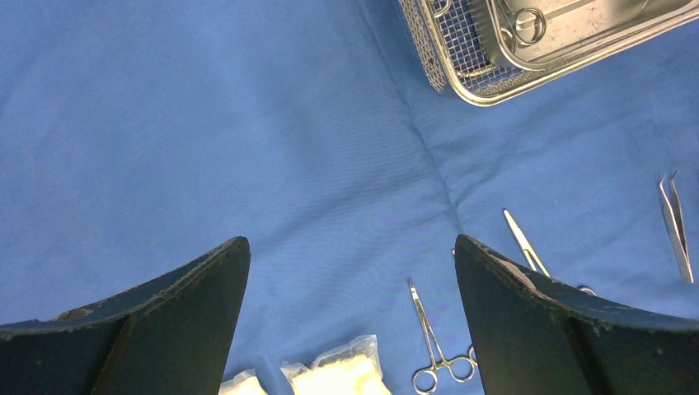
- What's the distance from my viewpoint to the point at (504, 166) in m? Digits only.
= 0.307
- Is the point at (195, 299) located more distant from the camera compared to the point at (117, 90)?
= no
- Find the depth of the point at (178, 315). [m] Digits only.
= 0.088
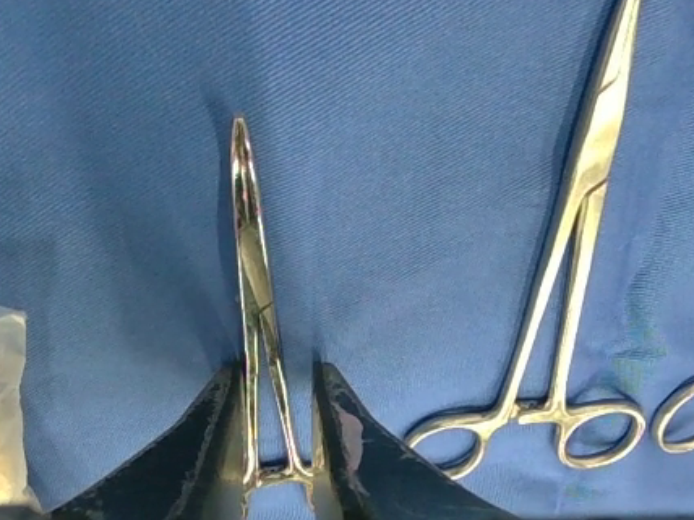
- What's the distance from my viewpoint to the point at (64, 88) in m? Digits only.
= 0.096
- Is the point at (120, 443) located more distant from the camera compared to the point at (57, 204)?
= yes
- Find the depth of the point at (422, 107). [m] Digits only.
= 0.113
